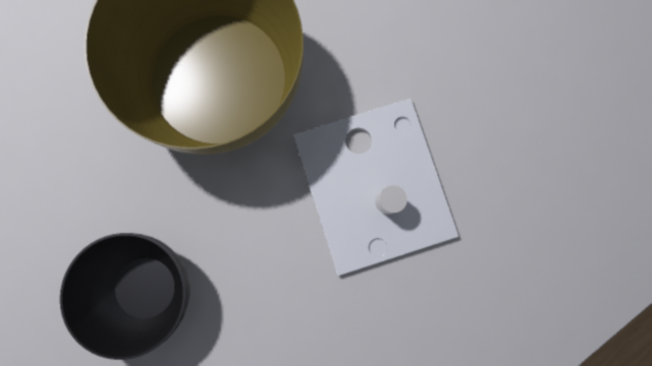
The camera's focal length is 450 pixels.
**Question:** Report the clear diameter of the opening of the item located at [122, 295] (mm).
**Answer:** About 127 millimetres

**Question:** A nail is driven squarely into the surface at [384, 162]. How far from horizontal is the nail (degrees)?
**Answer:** About 90°

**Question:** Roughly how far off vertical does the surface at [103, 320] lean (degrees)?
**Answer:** About 35°

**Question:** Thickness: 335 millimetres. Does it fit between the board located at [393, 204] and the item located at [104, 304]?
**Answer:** Nope

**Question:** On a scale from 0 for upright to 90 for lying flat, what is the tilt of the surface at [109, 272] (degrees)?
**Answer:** About 46°

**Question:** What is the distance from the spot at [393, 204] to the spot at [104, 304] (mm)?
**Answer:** About 356 millimetres

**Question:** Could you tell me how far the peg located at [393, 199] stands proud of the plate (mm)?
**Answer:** About 43 millimetres

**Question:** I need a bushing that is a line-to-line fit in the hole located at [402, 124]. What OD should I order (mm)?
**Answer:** About 21 millimetres

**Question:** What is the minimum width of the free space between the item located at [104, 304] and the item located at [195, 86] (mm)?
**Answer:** About 98 millimetres

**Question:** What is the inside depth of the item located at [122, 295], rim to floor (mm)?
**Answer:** About 62 millimetres

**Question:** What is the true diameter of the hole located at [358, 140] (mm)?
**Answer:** About 33 millimetres

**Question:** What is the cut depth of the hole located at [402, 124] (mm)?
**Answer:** About 5 millimetres

